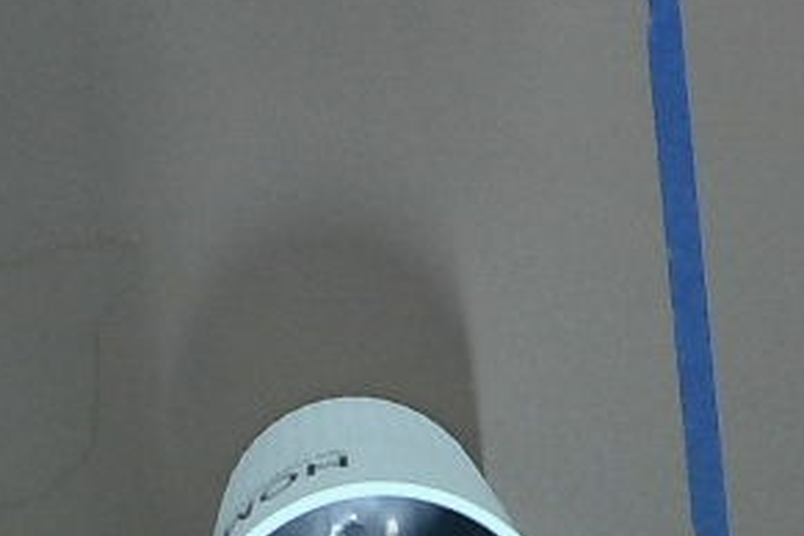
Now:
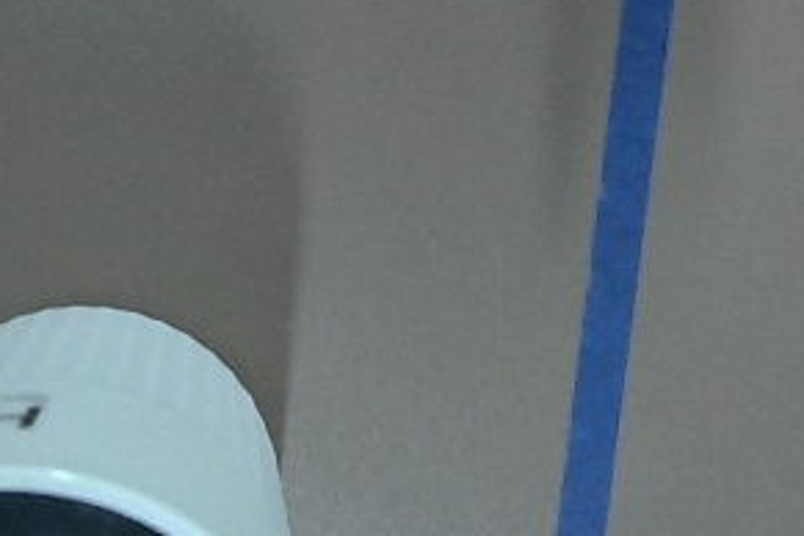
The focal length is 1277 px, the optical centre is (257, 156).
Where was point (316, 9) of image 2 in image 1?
[436, 177]
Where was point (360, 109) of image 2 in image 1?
[477, 231]
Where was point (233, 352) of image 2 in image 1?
[434, 398]
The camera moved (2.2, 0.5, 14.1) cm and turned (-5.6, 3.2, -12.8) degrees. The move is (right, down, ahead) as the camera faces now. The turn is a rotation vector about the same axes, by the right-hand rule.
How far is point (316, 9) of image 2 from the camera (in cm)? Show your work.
Same point in image 1: (436, 177)
Lens distortion: small
With the camera's turn undone = (436, 177) rotated by (5.6, -3.2, 12.8) degrees = (369, 84)
Disparity in y = 84 - 9 = 75 px
Pixels from centre = 84 - 156 = -72 px
Depth = (focal length × move down - pixels from centre × move ahead) / disparity = (1277 × 0.5 - (-72) × 14.1) / 75 = (638.5 - (-1015.2)) / 75 = 1653.7 / 75 = 22.0 cm
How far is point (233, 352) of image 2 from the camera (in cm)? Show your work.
Same point in image 1: (434, 398)
Lens distortion: small
With the camera's turn undone = (434, 398) rotated by (5.6, -3.2, 12.8) degrees = (317, 295)
Disparity in x = 317 - 233 = 84 px
Pixels from centre = 317 - 257 = 60 px
Depth = (focal length × move right - pixels from centre × move ahead) / disparity = (1277 × 2.2 - 60 × 14.1) / 84 = (2809.4 - 846) / 84 = 1963.4 / 84 = 23.4 cm
